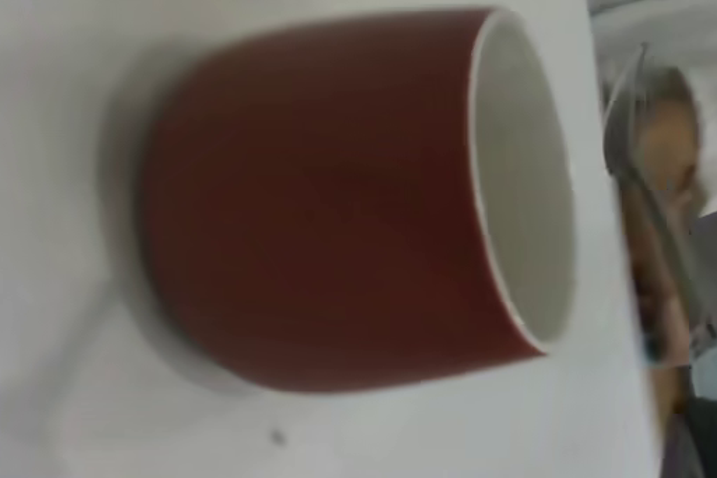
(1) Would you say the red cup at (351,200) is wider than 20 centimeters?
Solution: no
